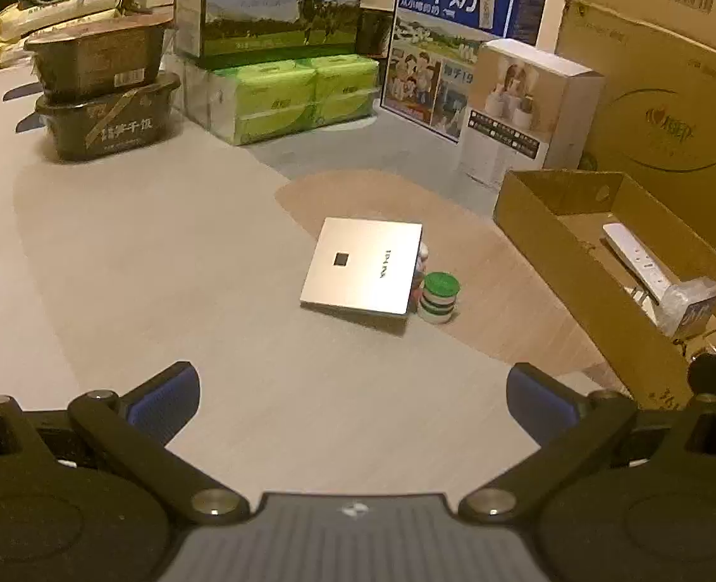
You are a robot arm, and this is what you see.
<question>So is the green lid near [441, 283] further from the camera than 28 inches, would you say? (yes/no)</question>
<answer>no</answer>
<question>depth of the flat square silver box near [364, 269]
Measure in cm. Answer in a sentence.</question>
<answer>The flat square silver box near [364, 269] lies at roughly 38.5 centimetres from the camera.</answer>
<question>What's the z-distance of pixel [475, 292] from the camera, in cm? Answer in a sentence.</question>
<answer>The distance from the camera to pixel [475, 292] is 43.1 centimetres.</answer>
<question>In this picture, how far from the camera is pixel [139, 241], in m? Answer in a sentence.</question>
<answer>From the lens, pixel [139, 241] is about 0.422 metres away.</answer>
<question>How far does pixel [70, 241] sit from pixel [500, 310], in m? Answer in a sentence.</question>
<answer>The actual distance between pixel [500, 310] and pixel [70, 241] is close to 0.423 metres.</answer>
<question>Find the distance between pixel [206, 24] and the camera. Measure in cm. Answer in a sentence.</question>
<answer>Relative to the camera, pixel [206, 24] sits at a depth of 52.0 centimetres.</answer>
